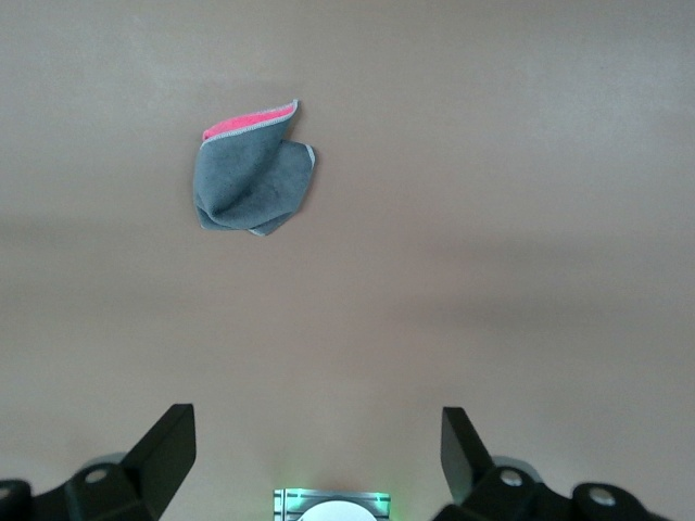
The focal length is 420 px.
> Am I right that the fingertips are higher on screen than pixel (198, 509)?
Yes.
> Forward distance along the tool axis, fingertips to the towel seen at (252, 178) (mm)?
381 millimetres from the fingertips.
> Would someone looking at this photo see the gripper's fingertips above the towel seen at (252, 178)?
No.
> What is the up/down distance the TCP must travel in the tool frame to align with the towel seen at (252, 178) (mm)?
Go 122 millimetres up.
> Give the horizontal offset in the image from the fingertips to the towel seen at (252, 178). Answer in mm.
My estimate is 108 millimetres left.
